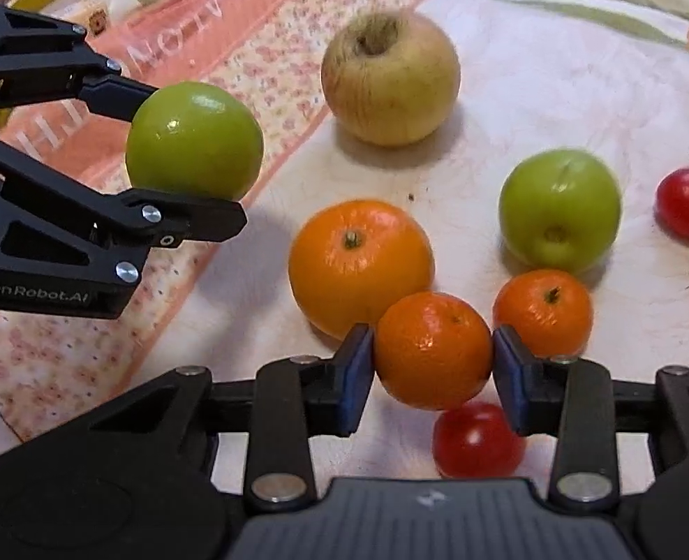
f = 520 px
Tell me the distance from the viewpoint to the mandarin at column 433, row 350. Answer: approx. 0.131 meters
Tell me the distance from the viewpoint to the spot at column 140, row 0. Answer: approx. 0.802 meters
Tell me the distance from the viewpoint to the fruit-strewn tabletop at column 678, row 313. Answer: approx. 0.196 meters
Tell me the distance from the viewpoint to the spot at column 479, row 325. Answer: approx. 0.136 meters
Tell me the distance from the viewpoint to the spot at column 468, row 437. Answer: approx. 0.171 meters
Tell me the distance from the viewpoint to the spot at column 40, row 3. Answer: approx. 0.723 meters
